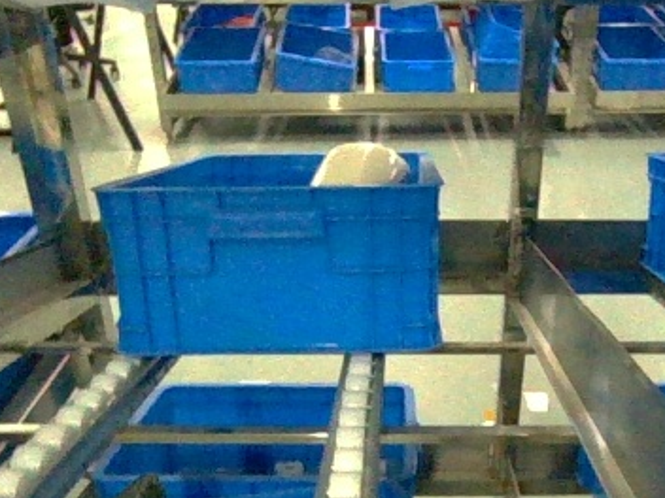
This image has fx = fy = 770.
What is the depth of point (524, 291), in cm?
104.5
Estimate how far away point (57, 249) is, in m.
1.05
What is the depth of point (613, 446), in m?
0.63
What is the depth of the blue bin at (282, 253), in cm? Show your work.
Physical size: about 30.0 cm
Opposite edges: (113, 255), (438, 252)
Size in the image = sqrt((438 - 113)^2 + (255 - 252)^2) = 325 px
Depth = focal length * physical size / size in the image = 770 * 30.0 / 325 = 71.1 cm
